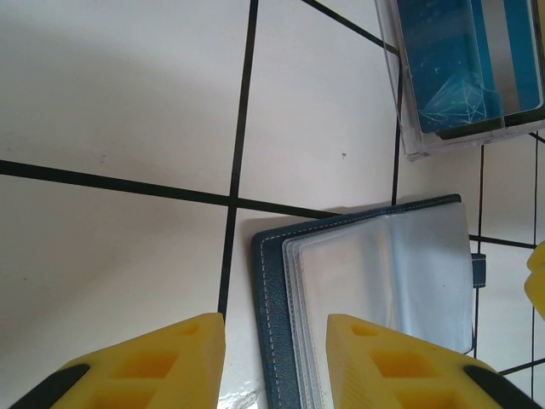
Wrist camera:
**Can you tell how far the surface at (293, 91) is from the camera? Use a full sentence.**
The distance between the lens and the surface at (293, 91) is 6 inches.

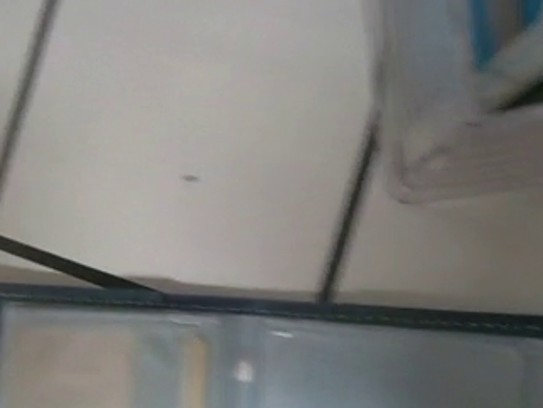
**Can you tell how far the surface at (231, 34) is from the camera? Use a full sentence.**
The distance between the lens and the surface at (231, 34) is 7 inches.

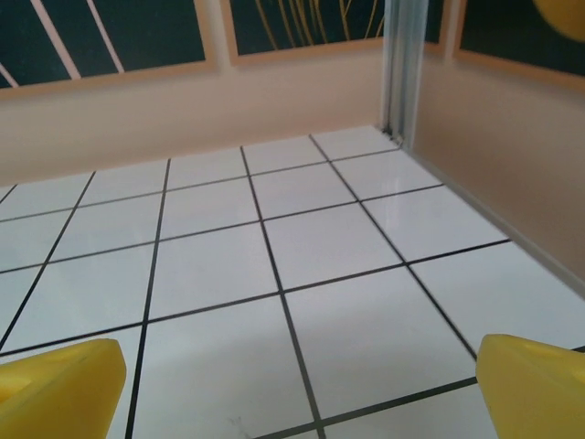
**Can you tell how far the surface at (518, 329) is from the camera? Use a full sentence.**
The distance between the lens and the surface at (518, 329) is 9 inches.

